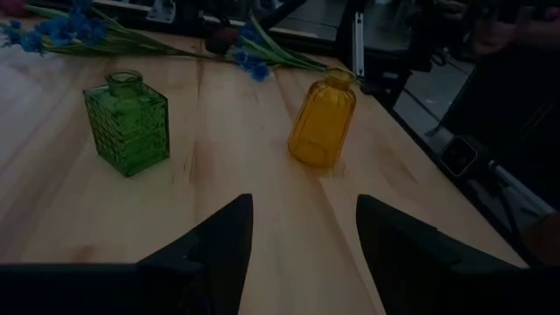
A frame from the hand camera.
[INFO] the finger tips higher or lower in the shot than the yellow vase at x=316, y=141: lower
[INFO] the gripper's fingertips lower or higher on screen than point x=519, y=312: higher
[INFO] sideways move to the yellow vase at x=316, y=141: 3 cm to the right
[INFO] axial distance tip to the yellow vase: 22 cm
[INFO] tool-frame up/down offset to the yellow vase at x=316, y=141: 4 cm down
